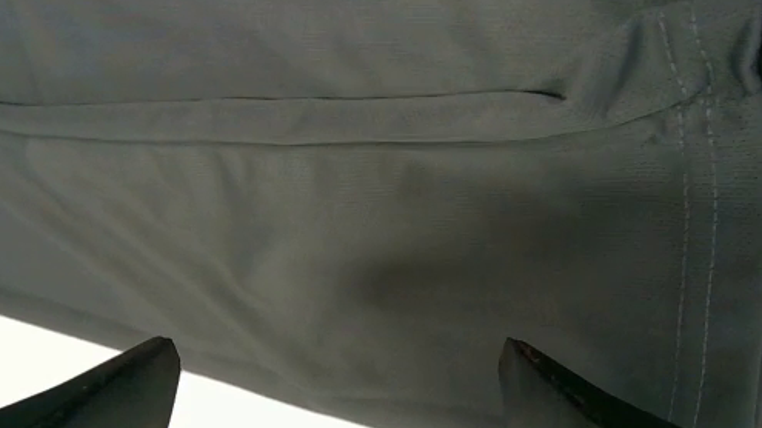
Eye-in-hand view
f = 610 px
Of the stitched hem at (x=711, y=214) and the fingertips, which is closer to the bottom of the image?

The fingertips are closer to the bottom edge than the stitched hem at (x=711, y=214).

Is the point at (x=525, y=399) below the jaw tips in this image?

Yes.

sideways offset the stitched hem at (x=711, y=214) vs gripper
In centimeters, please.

My estimate is 9.2cm to the right.

